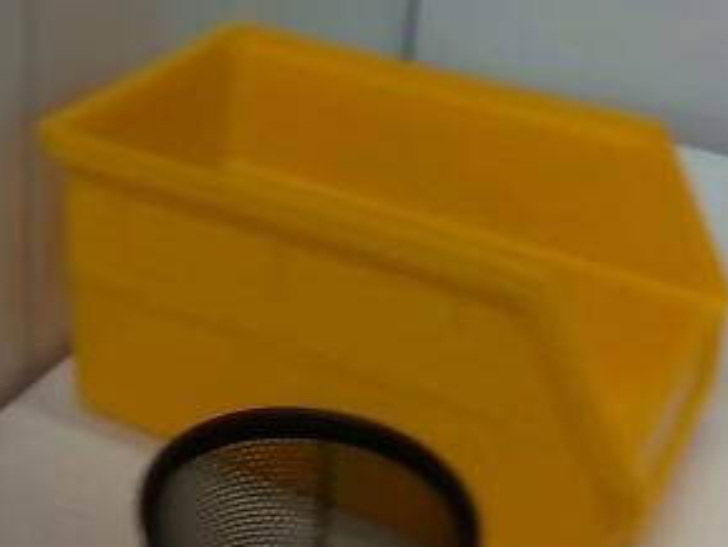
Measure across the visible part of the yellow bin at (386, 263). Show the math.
Physical span ≈ 24.5 cm
Edge pixels: (66, 222), (715, 377)
Apparent span = sqrt((715 - 66)^2 + (377 - 222)^2) = 667 px
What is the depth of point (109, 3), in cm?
60.6
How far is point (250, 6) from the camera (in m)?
0.725
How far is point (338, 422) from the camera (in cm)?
40.7
